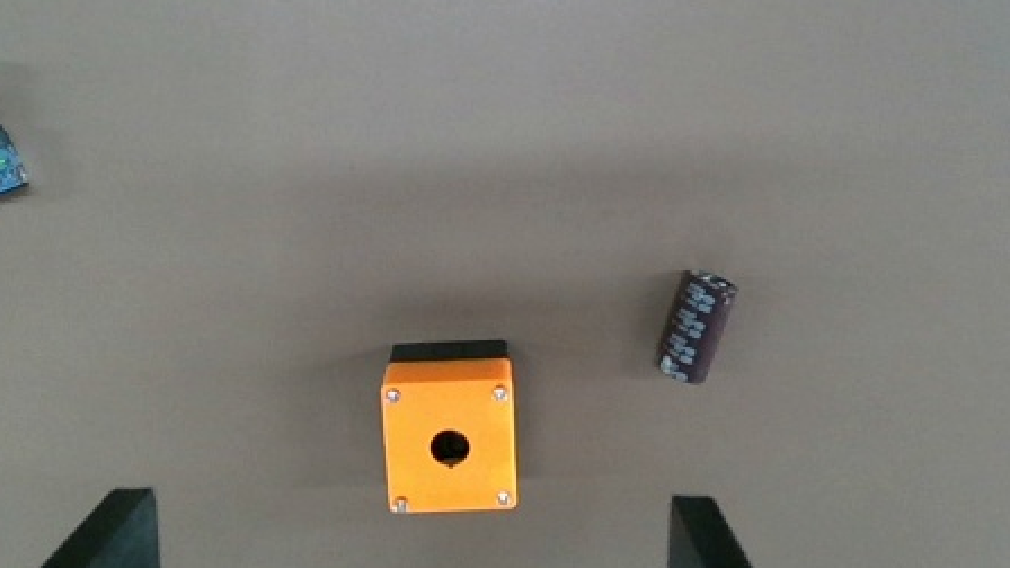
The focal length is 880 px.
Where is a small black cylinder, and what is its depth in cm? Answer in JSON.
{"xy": [697, 323], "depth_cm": 50.8}
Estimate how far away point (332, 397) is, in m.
0.546
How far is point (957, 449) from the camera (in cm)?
55.8
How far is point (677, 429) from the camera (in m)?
0.553
